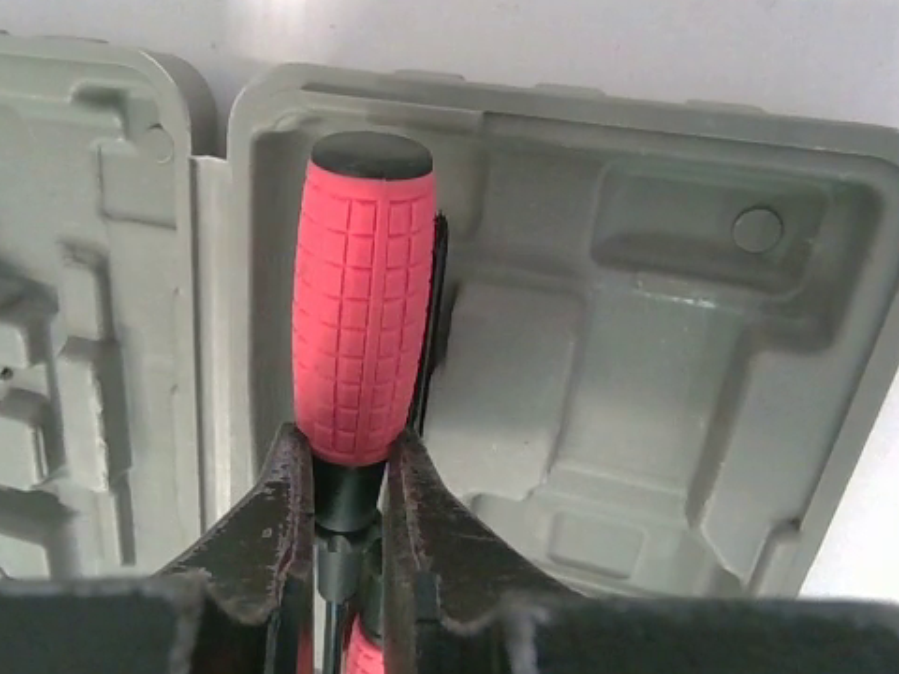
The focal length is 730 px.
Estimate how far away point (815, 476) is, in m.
0.133
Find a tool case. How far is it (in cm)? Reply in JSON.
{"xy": [40, 358], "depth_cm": 19.3}
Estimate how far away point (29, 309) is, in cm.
18.9
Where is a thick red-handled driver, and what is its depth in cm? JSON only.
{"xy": [364, 249], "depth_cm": 11.0}
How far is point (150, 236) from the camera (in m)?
0.175
